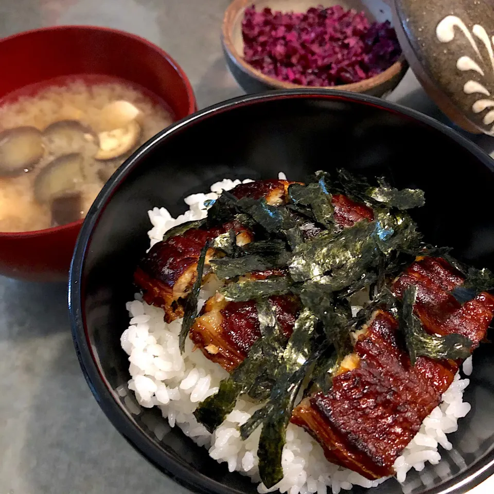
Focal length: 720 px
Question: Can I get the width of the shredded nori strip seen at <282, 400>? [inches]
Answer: 0.3

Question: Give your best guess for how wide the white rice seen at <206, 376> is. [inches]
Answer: 4.0

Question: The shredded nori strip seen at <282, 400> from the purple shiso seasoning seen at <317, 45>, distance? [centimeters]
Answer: 20.1

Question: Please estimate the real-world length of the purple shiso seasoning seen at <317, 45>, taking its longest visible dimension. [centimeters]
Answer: 7.7

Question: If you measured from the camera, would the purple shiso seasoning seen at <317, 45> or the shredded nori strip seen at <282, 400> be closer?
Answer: shredded nori strip

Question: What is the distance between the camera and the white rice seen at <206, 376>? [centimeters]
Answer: 23.3

